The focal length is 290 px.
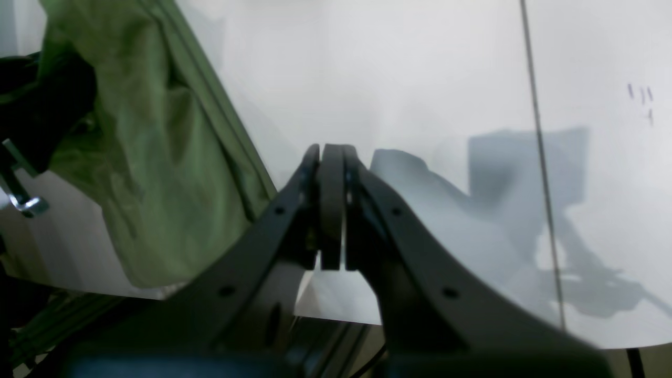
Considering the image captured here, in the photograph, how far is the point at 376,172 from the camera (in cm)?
16.4

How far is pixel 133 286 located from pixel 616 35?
1.579 feet

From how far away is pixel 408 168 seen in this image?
0.155 meters

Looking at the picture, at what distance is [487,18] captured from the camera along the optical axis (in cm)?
11.8

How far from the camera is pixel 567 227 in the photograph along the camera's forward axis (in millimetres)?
132

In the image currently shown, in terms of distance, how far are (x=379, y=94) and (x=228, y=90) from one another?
104 millimetres

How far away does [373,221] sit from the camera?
0.265 feet

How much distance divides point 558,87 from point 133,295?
0.488 meters

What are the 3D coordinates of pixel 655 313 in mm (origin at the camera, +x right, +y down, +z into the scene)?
(146, 56, 128)

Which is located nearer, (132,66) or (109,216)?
(132,66)

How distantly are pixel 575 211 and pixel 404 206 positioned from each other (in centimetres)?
9.8

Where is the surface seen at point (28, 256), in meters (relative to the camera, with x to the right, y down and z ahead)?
(-0.612, 0.133, 0.559)

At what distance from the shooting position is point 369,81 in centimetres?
14.8

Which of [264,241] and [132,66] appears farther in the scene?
[132,66]

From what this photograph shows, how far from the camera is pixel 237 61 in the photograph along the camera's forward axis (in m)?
0.180

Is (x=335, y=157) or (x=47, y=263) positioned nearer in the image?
(x=335, y=157)

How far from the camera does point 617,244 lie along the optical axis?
12.5 cm

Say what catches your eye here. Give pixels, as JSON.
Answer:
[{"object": "olive-green t-shirt", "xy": [158, 173]}]
